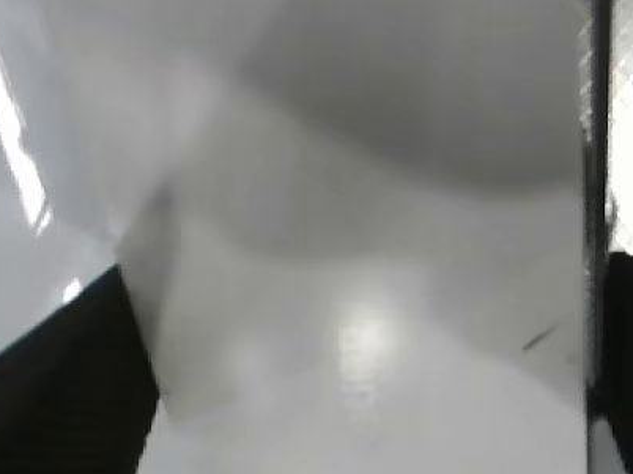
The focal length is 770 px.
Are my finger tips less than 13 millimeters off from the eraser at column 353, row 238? Nope
